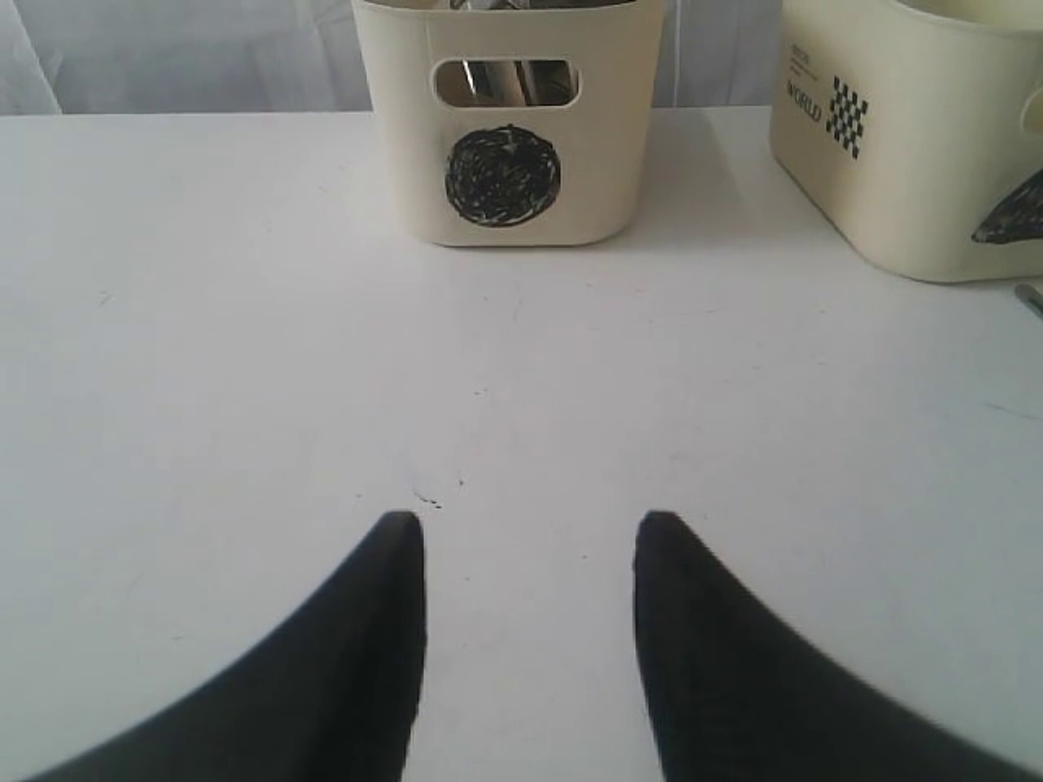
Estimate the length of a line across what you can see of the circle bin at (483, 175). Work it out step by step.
True span ≈ 15.3 cm
Edges: (378, 123), (647, 123)
Apparent span = 647 − 378 = 269 px
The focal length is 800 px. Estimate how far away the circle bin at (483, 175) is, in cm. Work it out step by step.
Distance = focal length × true span ÷ apparent span = 800 × 15.3 ÷ 269 = 45.5 cm
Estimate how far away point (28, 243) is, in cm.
52.0
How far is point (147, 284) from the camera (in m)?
0.48
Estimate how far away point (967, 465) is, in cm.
34.5
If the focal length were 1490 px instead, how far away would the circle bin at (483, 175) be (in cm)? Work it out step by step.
Distance = focal length × true span ÷ apparent span = 1490 × 15.3 ÷ 269 = 84.7 cm
